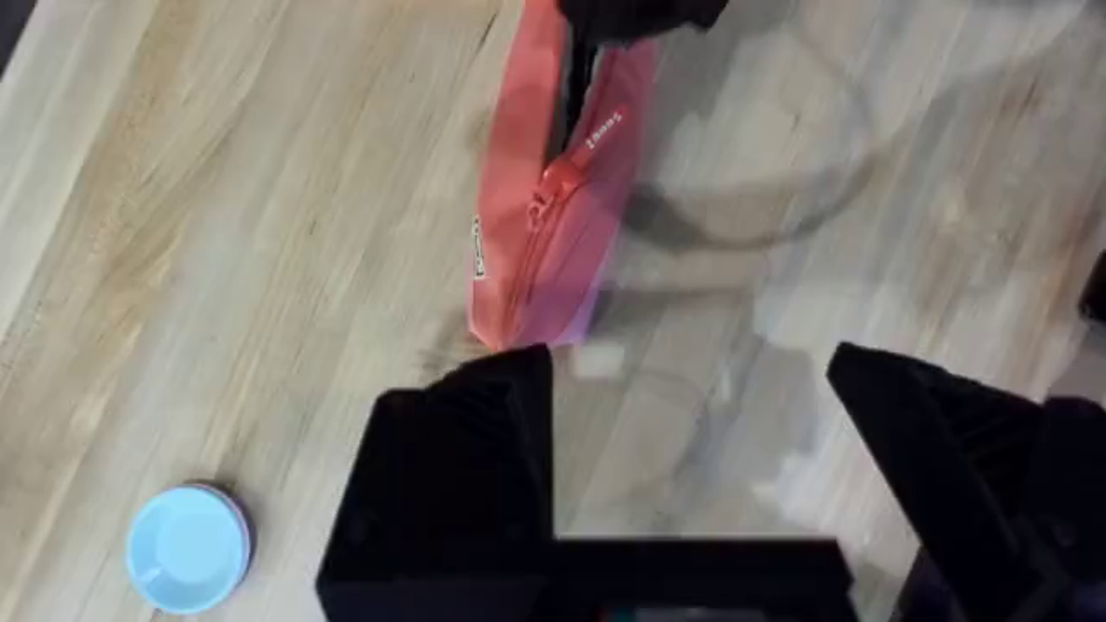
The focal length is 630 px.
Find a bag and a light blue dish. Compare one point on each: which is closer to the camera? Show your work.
Bag: at (550, 206), depth ≈ 33.2 cm
Light blue dish: at (190, 533), depth ≈ 41.0 cm
Depths: 33.2 < 41.0
Answer: bag
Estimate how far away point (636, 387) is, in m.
0.40
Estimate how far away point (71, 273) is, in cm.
43.8
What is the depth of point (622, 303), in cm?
40.5
